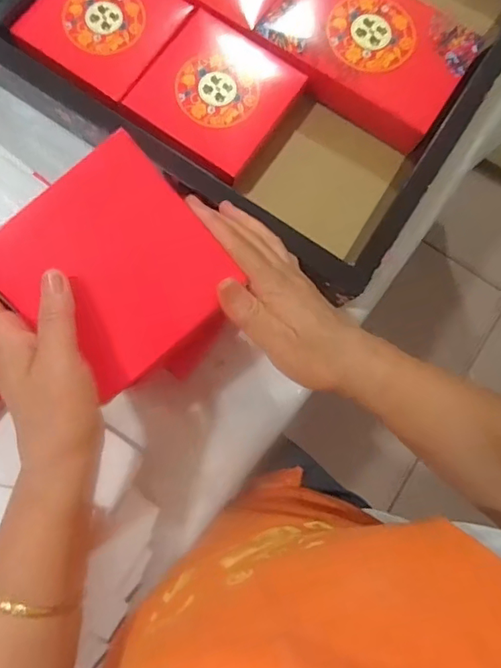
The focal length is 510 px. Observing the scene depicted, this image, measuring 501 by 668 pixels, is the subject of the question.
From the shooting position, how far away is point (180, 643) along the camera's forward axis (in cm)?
24.6

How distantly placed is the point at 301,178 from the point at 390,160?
9.2 cm

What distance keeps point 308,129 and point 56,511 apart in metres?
0.427

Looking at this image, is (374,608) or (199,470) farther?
(199,470)

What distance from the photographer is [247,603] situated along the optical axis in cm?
25.1

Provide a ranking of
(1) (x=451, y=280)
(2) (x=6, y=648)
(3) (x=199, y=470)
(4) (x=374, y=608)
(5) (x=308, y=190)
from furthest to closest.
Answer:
(1) (x=451, y=280), (5) (x=308, y=190), (3) (x=199, y=470), (2) (x=6, y=648), (4) (x=374, y=608)

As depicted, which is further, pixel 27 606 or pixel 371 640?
pixel 27 606

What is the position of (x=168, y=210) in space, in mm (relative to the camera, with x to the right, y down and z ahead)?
(-56, -83, 333)

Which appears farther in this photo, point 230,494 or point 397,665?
point 230,494

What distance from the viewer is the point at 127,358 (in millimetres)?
328

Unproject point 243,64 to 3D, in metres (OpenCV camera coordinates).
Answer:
(-0.008, -0.258, 0.476)

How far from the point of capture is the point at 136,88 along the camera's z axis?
460mm

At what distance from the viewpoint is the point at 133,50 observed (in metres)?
0.465

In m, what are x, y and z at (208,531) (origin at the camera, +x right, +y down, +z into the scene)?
(-0.039, 0.166, 0.442)

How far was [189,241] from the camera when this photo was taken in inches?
13.30

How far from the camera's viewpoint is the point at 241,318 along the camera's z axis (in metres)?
0.337

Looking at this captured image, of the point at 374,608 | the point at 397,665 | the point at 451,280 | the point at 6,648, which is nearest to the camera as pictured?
the point at 397,665

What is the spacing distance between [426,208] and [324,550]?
15.29 inches

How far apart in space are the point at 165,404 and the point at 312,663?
0.278 meters

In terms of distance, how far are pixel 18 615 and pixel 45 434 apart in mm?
101

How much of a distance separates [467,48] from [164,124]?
300 mm

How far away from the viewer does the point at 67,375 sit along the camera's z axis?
11.17 inches

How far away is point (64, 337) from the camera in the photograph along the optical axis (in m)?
0.285
